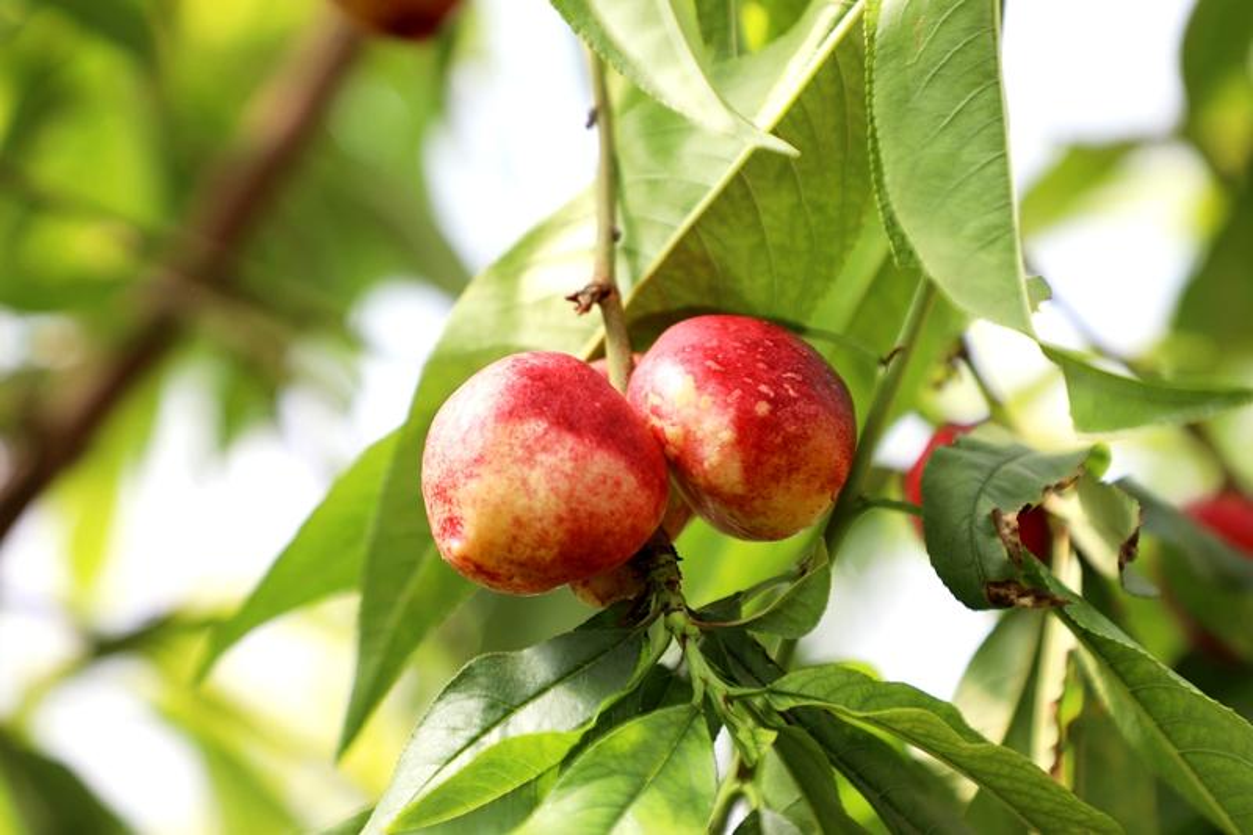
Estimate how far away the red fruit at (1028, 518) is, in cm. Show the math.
Edges: (912, 517), (1050, 517)
Physical size ≈ 3.3 cm
Size in the image = 1050 - 912 = 138 px
Focal length ≈ 4160 px
Distance from the camera = focal length × physical size / size in the image = 4160 × 3.3 / 138 = 99.5 cm
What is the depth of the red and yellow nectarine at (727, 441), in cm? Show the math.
Edges: (627, 401), (853, 401)
Physical size ≈ 4.6 cm
Size in the image = 853 - 627 = 226 px
Distance from the camera = focal length × physical size / size in the image = 4160 × 4.6 / 226 = 84.7 cm
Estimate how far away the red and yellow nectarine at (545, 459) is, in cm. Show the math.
Edges: (421, 473), (668, 473)
Physical size ≈ 4.9 cm
Size in the image = 668 - 421 = 247 px
Distance from the camera = focal length × physical size / size in the image = 4160 × 4.9 / 247 = 82.5 cm
